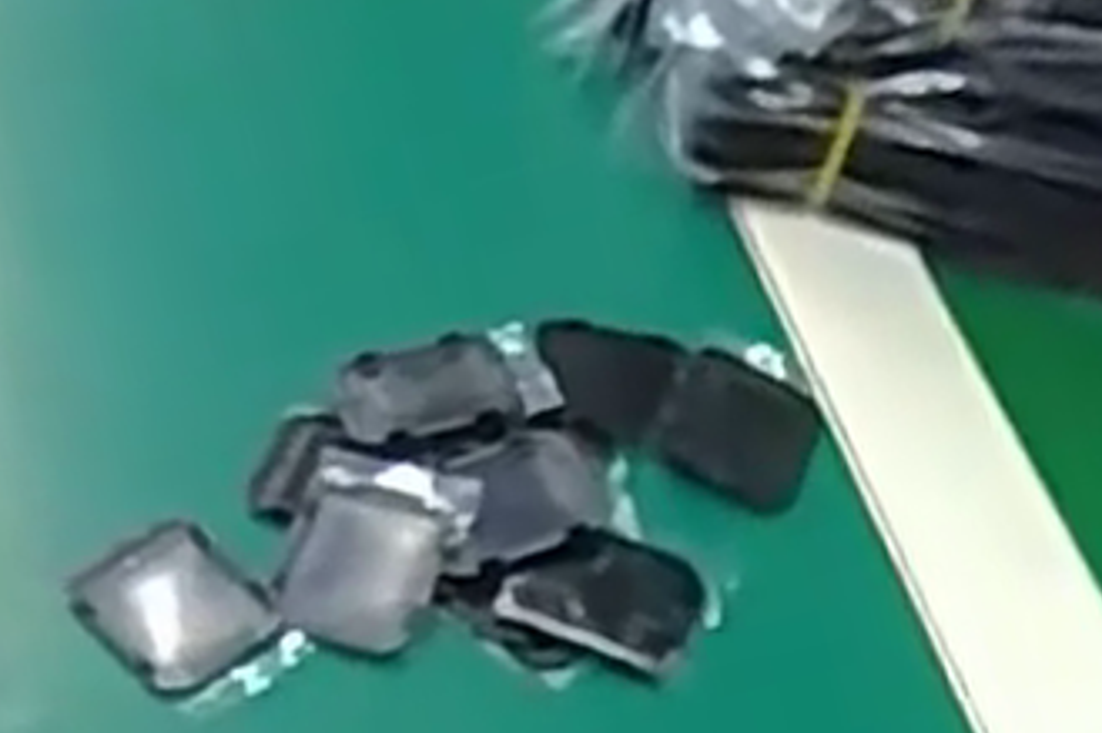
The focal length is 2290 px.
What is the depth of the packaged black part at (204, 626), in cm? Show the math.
Edge pixels: (112, 548), (259, 693)
Actual span ≈ 4.2 cm
Span in pixels = √((259 − 112)² + (693 − 548)²) = 206 px
Depth = focal length × actual span ÷ span in pixels = 2290 × 4.2 ÷ 206 = 46.7 cm
